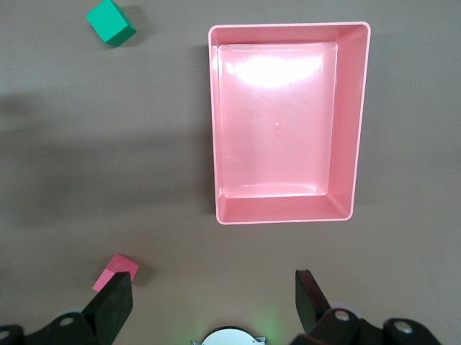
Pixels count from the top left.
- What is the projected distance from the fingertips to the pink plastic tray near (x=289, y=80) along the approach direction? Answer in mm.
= 380
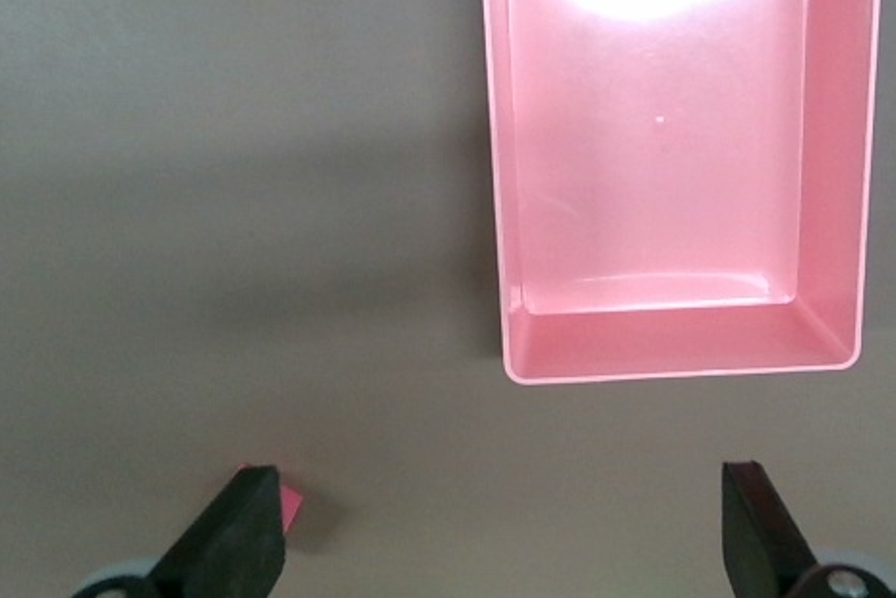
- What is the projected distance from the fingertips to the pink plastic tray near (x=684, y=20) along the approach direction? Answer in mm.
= 404
